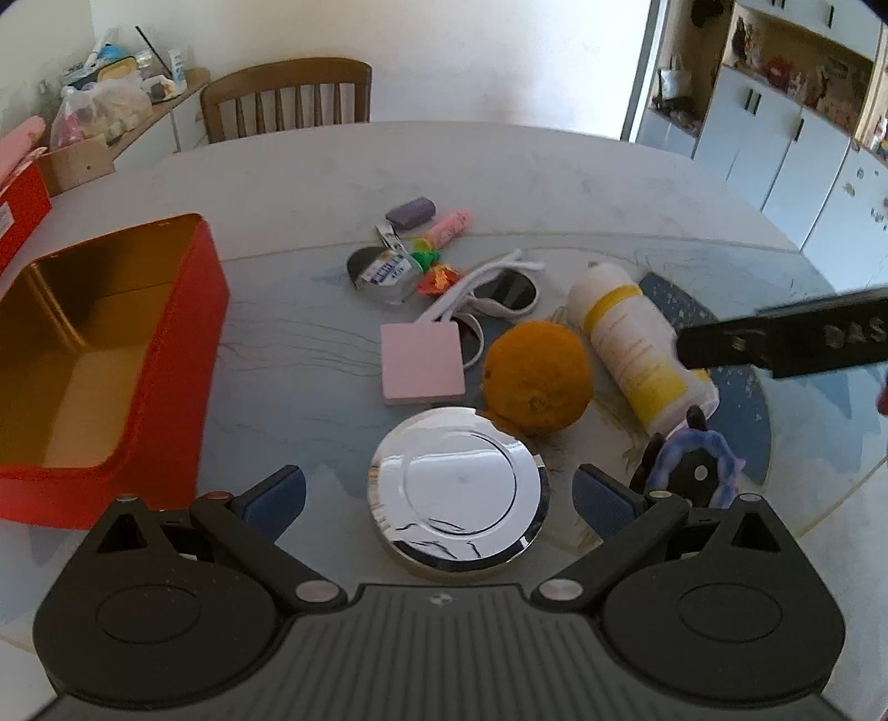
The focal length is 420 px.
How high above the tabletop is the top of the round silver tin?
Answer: 2.4 centimetres
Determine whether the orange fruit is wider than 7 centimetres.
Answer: no
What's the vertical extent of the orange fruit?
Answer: 4.8 centimetres
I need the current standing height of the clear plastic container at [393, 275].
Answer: 1.8 centimetres
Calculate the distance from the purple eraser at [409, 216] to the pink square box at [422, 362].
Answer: 15.5 centimetres
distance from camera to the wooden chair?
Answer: 81.5 centimetres
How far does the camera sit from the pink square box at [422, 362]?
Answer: 21.3 centimetres
